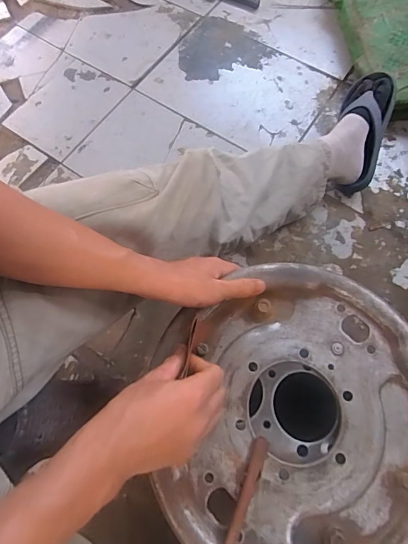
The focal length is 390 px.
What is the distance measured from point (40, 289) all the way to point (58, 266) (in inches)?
1.69

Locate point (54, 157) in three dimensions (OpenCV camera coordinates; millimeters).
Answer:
(-333, -259, 832)

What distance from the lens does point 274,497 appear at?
16.11 inches

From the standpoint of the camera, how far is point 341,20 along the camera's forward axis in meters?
0.899

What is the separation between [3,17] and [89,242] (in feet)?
3.240

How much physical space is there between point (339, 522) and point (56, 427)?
29.1cm

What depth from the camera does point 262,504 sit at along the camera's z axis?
409mm

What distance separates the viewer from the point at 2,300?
353 millimetres

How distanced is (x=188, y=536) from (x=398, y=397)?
0.790 ft

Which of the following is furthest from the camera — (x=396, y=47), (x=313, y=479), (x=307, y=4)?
(x=307, y=4)

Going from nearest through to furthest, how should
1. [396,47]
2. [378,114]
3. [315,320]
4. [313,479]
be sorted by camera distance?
[313,479] < [315,320] < [378,114] < [396,47]

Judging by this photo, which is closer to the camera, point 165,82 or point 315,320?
point 315,320

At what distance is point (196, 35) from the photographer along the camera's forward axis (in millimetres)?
938

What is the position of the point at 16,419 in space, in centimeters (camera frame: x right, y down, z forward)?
(-17.9, 13.6, 39.6)

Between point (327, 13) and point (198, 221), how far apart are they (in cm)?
82.3

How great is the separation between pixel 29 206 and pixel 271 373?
0.309m

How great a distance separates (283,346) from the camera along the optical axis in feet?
1.463

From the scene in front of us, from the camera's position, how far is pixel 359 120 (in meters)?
0.719

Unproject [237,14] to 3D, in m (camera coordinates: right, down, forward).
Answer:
(0.090, -0.690, 0.954)

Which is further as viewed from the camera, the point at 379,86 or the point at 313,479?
the point at 379,86

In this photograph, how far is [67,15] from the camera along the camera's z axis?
964 mm

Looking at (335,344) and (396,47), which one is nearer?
(335,344)

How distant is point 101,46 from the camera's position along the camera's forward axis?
91.7 centimetres
